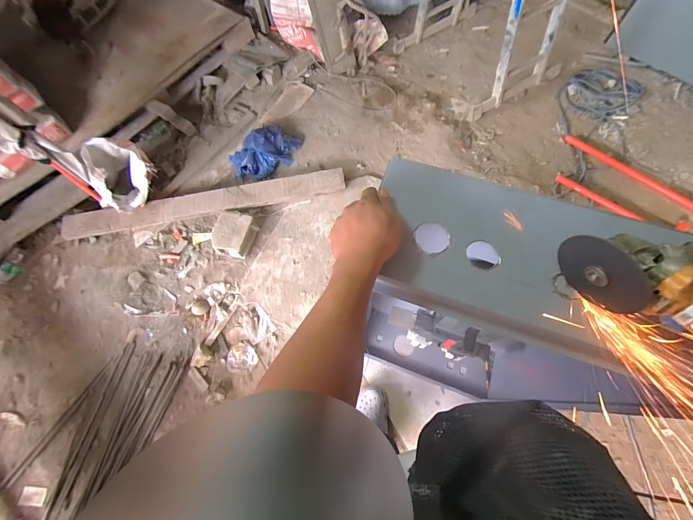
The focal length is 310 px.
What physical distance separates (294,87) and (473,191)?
1840mm

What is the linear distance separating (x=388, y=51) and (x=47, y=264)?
8.195 feet

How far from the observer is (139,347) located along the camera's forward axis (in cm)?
141.3

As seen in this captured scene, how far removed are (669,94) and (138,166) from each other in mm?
3025

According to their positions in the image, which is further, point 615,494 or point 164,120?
point 164,120

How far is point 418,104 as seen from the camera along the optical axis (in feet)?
6.102

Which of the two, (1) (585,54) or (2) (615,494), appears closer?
(2) (615,494)

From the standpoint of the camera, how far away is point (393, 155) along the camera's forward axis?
1.738m

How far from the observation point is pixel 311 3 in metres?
1.790

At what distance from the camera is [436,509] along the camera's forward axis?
0.222 m

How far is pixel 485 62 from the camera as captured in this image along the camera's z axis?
2.052m

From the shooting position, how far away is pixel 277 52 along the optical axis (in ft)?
6.589

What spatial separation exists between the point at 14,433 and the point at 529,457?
6.314ft

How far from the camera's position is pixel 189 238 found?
1.688 metres

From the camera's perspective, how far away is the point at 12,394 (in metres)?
1.412

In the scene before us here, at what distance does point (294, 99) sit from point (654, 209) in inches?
80.65

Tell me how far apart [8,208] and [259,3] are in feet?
6.300

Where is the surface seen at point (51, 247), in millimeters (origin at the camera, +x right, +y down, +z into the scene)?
(-1720, -72, 1839)

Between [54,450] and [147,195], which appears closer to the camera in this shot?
[54,450]

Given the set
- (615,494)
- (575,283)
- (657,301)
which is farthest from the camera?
(575,283)

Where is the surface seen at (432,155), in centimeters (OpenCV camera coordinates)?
(48.1, -59.0, 175.2)

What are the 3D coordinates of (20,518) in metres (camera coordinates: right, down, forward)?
(-1.259, 0.996, 1.238)

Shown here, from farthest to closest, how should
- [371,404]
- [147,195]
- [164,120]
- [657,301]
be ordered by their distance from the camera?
[164,120], [147,195], [371,404], [657,301]
